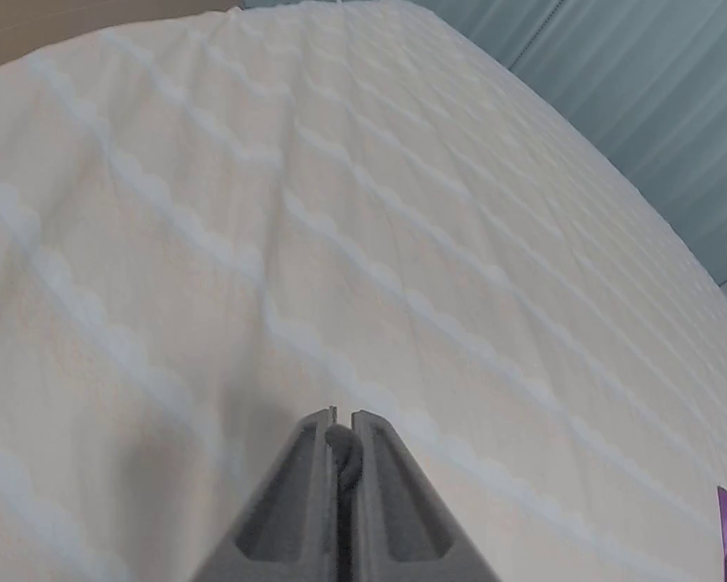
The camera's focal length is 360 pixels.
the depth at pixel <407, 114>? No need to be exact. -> 38 cm
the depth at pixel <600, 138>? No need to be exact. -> 108 cm
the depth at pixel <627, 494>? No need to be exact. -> 25 cm
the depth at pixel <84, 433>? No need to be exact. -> 12 cm
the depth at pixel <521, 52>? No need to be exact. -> 101 cm
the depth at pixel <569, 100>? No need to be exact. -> 105 cm
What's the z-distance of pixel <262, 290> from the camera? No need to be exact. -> 19 cm
